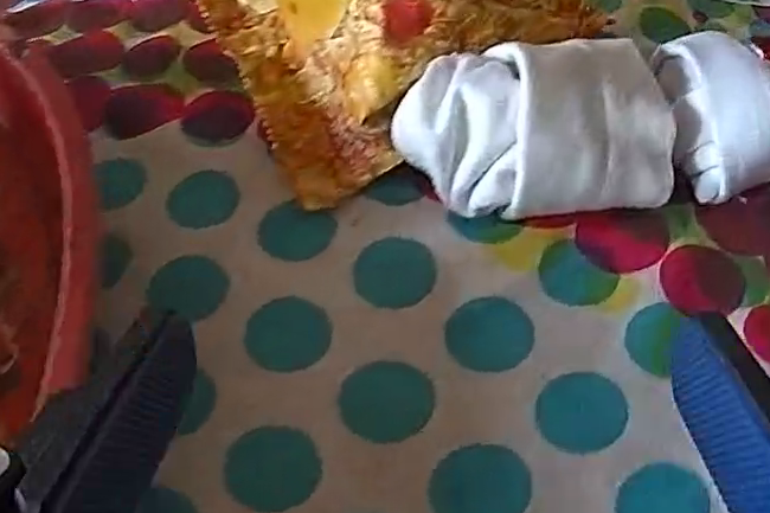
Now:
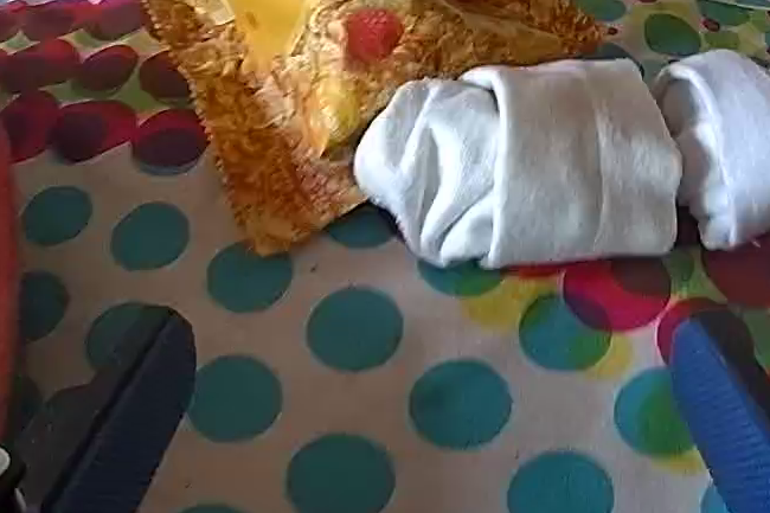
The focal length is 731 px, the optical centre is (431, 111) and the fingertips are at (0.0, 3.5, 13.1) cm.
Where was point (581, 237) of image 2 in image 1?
[590, 188]
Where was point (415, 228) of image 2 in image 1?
[447, 180]
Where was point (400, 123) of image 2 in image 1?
[434, 90]
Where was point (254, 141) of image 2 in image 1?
[298, 114]
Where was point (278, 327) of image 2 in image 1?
[326, 272]
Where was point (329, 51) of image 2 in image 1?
[369, 31]
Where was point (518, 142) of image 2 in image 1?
[536, 104]
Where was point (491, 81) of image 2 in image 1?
[511, 54]
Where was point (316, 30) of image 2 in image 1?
[356, 14]
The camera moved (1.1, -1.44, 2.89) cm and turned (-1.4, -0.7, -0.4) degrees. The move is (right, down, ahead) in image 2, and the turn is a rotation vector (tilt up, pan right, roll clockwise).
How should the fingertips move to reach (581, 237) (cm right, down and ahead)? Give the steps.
In image 1: (590, 188)
Lens distortion: small
With the camera's turn undone = (590, 188) rotated by (1.4, 0.7, 0.4) degrees = (599, 171)
Disparity in y = 171 - 237 = -66 px
Pixels from centre = 171 - 111 = 60 px
Depth = (focal length * move down - pixels from centre * move ahead) / disparity = (731 * (-1.44) - 60 * 2.89) / (-66) = (-1052.64 - 173.4) / (-66) = -1226.04 / (-66) = 18.6 cm
Right of the camera: about 3.9 cm
Down from the camera: about 3.3 cm
Offset = (right, down, depth) - fingertips = (3.9, 3.3, 18.6) - (0.0, 3.5, 13.1) = (3.9, -0.2, 5.5) cm
Between the fingers? no
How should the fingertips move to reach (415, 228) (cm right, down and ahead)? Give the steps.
In image 1: (447, 180)
Lens distortion: small
With the camera's turn undone = (447, 180) rotated by (1.4, 0.7, 0.4) degrees = (455, 162)
Disparity in y = 162 - 228 = -66 px
Pixels from centre = 162 - 111 = 51 px
Depth = (focal length * move down - pixels from centre * move ahead) / disparity = (731 * (-1.44) - 51 * 2.89) / (-66) = (-1052.64 - 147.39) / (-66) = -1200.03 / (-66) = 18.2 cm
Right of the camera = (x - centre x) * depth / focal length = (415 - 431) * 18.2 / 731 = -0.4 cm
Down from the camera = (y - centre y) * depth / focal length = (228 - 111) * 18.2 / 731 = 2.9 cm
Offset = (right, down, depth) - fingertips = (-0.4, 2.9, 18.2) - (0.0, 3.5, 13.1) = (-0.4, -0.6, 5.1) cm
Between the fingers? no
